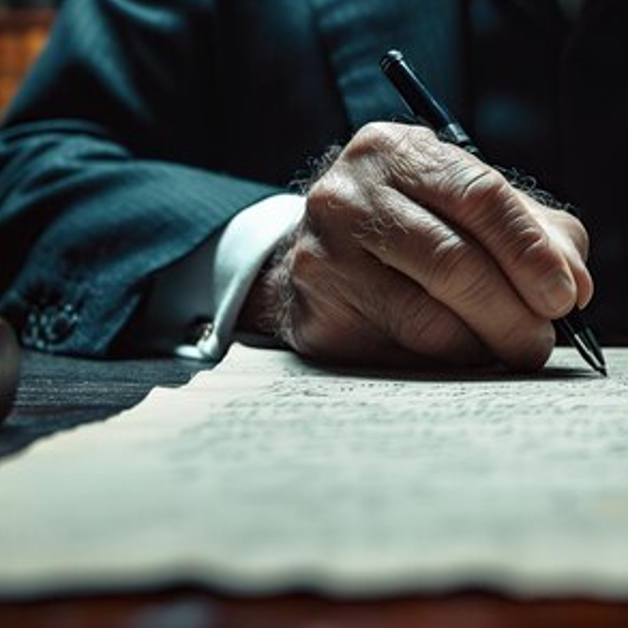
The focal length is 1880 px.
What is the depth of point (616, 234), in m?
0.89
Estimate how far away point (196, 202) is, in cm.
73.7
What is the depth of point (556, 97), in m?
0.87
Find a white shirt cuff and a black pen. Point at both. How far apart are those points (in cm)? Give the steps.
White shirt cuff: at (217, 281), depth ≈ 72.4 cm
Black pen: at (464, 140), depth ≈ 66.7 cm
Difference across the image ≈ 11.0 cm
Depth difference = 72.4 − 66.7 = 5.7 cm
Total distance = √(difference across the image² + depth difference²) = √(11.0² + 5.7²) = 12.4 cm
